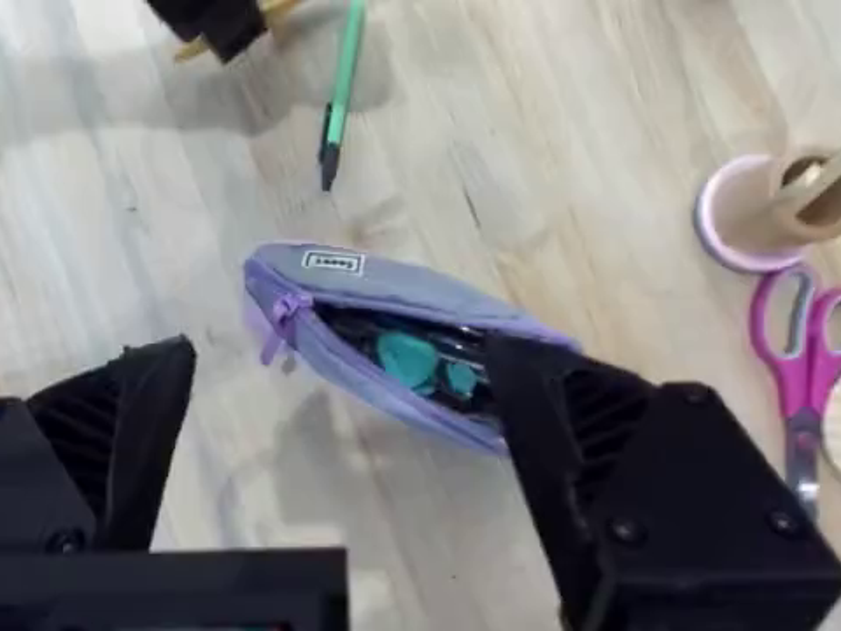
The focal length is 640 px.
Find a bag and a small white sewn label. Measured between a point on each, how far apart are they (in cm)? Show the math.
Bag: pixel (361, 344), depth ~ 41.4 cm
Small white sewn label: pixel (339, 262), depth ~ 40.3 cm
Offset in the image plane ~ 5.4 cm
Depth offset = 41.4 - 40.3 = 1.1 cm
Total distance = sqrt(offset in the image plane**2 + depth offset**2) = sqrt(5.4**2 + 1.1**2) = 5.5 cm
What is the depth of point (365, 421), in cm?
45.5
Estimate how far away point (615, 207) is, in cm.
45.6
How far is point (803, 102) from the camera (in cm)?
45.5
